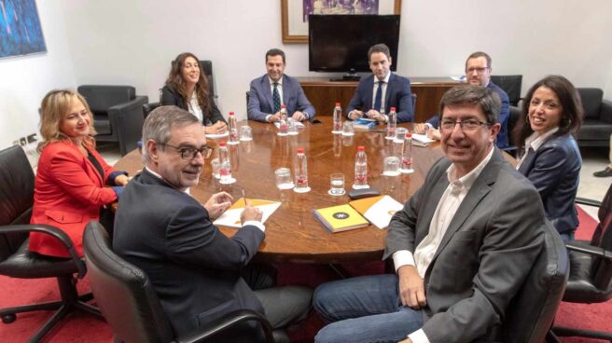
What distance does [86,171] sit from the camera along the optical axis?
79.4 inches

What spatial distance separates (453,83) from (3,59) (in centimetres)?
471

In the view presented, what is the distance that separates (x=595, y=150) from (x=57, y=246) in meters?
5.45

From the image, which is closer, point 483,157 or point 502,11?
point 483,157

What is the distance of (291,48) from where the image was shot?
5129mm

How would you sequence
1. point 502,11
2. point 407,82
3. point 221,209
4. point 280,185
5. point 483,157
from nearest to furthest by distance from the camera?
point 483,157
point 221,209
point 280,185
point 407,82
point 502,11

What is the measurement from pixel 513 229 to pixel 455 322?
0.30 m

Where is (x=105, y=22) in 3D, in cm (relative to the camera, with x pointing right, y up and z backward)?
(-248, 184, -516)

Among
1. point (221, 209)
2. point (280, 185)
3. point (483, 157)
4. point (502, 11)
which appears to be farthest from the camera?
point (502, 11)

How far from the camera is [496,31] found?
4.92 metres

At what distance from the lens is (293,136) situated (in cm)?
298

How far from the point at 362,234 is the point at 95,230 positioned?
35.5 inches

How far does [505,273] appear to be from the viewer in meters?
1.14

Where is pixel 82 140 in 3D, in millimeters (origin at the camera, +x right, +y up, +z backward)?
(-1162, 163, -2170)

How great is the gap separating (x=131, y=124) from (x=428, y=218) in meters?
4.12

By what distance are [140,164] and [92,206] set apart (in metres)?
0.42

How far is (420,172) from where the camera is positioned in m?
2.20

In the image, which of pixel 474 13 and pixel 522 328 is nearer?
pixel 522 328

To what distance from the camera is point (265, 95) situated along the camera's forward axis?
373 cm

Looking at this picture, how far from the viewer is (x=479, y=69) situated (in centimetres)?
316

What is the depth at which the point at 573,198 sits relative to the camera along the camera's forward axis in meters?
1.90

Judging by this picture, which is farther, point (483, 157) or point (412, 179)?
point (412, 179)

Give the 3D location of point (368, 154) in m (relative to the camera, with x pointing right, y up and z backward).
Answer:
(0.37, 0.10, -2.52)
